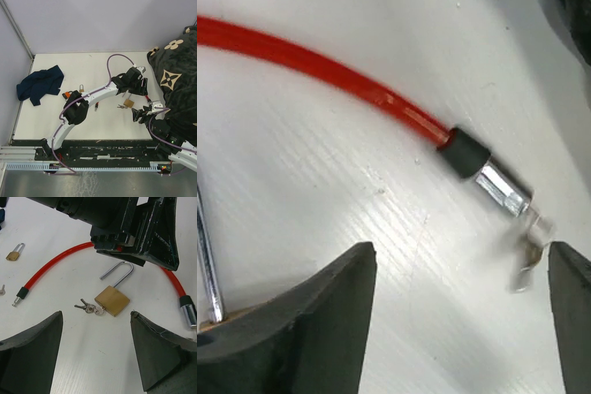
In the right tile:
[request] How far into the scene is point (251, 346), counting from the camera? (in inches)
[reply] 2.9 inches
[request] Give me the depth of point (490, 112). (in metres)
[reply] 0.260 metres
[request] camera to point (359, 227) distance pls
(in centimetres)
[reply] 24.0 centimetres
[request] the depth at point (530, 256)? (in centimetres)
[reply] 28.1 centimetres
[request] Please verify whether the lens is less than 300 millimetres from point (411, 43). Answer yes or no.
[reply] yes
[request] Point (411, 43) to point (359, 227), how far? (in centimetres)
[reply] 10.1 centimetres
